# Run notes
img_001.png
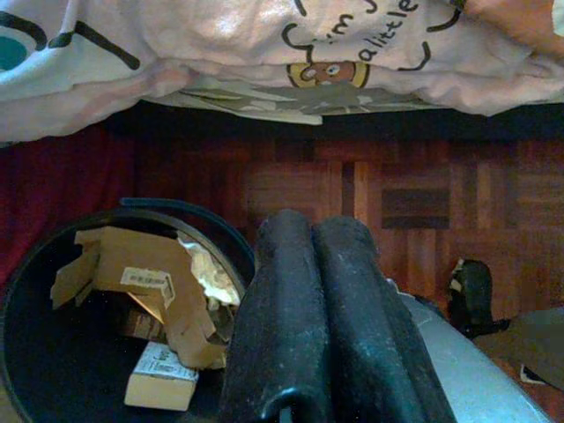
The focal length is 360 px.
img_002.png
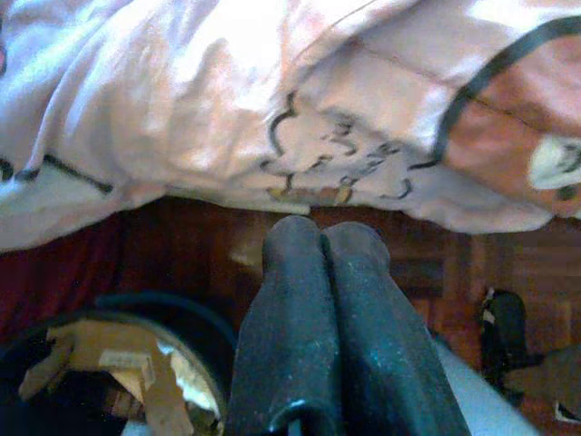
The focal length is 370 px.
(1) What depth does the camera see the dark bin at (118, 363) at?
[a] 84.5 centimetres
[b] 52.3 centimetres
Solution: b
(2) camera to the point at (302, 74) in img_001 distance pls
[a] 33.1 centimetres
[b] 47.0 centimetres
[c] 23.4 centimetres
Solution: a
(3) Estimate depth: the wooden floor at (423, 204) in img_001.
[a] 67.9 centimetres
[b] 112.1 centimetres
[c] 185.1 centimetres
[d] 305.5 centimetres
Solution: a
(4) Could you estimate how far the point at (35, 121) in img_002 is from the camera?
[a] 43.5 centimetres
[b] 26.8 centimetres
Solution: b
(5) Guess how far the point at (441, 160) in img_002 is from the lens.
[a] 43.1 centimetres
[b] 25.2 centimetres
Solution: b
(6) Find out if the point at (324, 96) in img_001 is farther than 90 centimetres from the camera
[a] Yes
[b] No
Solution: b
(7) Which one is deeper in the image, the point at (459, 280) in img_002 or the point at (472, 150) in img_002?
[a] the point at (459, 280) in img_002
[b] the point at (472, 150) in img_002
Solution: a
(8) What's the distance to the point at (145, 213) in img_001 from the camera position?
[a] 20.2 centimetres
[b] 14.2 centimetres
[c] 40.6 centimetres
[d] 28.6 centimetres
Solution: c
